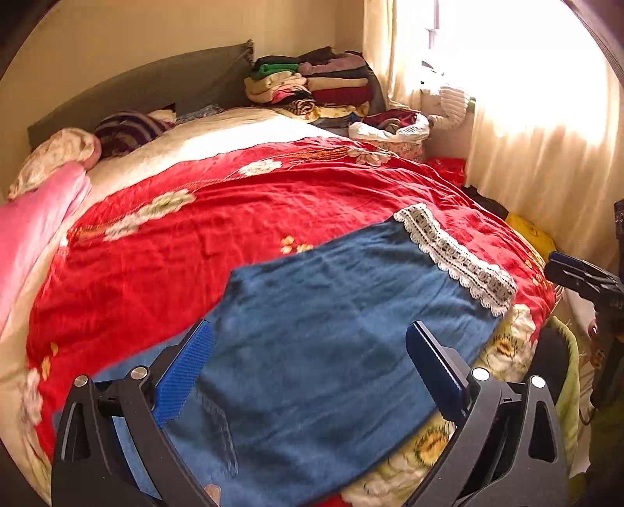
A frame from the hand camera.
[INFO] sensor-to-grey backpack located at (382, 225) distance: grey backpack not found
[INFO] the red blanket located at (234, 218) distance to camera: 35.4 cm
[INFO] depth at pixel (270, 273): 25.9 cm
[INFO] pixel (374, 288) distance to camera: 24.8 cm
